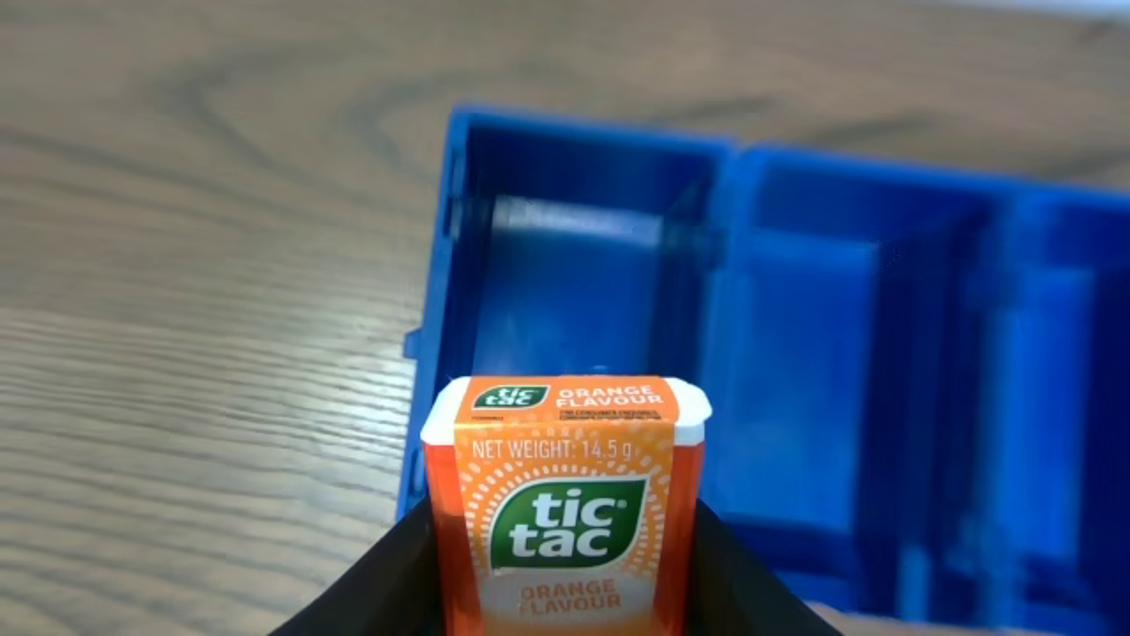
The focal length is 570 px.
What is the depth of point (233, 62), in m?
0.272
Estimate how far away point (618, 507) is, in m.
0.072
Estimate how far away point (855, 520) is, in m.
0.257
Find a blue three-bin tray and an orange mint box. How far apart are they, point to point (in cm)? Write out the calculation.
Blue three-bin tray: at (885, 301), depth ≈ 26.1 cm
Orange mint box: at (562, 453), depth ≈ 7.0 cm
Offset in the image plane ≈ 15.4 cm
Depth offset = 26.1 − 7.0 = 19.1 cm
Straight-line distance = √(offset in the image plane² + depth offset²) = √(15.4² + 19.1²) = 24.5 cm
